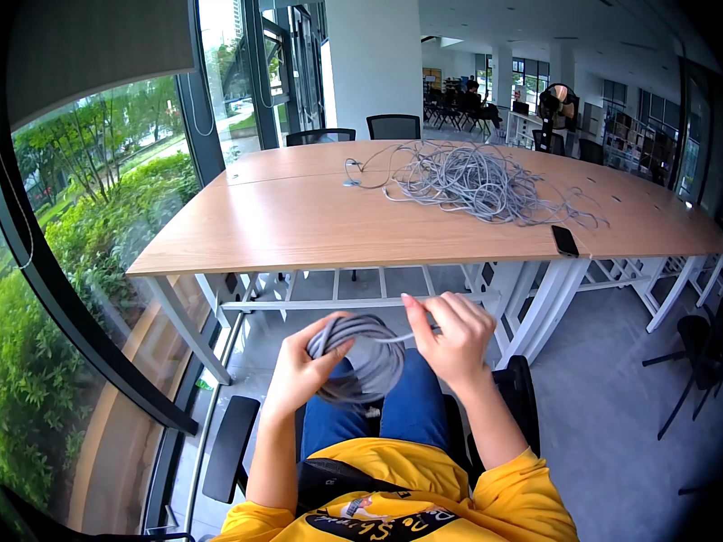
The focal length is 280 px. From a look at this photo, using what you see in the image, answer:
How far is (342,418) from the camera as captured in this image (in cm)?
54.9

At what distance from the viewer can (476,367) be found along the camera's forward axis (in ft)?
0.840

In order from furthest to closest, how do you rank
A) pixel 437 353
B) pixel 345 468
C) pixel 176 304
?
pixel 176 304
pixel 345 468
pixel 437 353

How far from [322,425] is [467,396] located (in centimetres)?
38.1

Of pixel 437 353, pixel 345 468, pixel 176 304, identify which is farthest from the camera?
pixel 176 304

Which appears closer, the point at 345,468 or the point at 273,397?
the point at 273,397

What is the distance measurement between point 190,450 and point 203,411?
221 mm

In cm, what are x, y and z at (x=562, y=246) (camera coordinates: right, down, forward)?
(55.5, -6.7, 61.8)

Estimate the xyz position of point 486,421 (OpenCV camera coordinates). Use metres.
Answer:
(0.148, 0.174, 0.267)

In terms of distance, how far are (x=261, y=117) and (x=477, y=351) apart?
2642 mm

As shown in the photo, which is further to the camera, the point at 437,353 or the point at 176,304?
the point at 176,304

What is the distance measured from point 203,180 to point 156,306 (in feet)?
2.487

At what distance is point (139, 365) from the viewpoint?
0.962m

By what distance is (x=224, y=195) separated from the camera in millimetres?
1045

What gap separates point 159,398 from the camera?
0.802 meters

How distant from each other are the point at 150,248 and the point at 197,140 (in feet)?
2.590

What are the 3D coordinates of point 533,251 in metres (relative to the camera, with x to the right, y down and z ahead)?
(0.469, -0.052, 0.652)

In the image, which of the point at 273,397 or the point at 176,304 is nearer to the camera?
the point at 273,397

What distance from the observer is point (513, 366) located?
561mm

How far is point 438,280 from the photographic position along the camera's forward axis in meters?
2.039

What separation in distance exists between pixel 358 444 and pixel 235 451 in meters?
0.237

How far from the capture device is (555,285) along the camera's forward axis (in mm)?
783

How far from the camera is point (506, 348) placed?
108.0 centimetres
